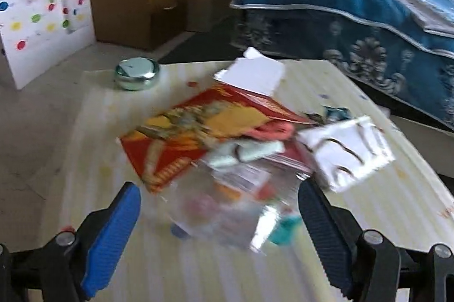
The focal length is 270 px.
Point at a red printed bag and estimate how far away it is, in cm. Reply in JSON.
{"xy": [177, 139], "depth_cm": 21.2}
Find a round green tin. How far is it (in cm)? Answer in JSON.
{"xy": [136, 75], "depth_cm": 33.6}
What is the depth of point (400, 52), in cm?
46.7
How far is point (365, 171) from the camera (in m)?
0.239
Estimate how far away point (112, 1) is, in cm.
124.9
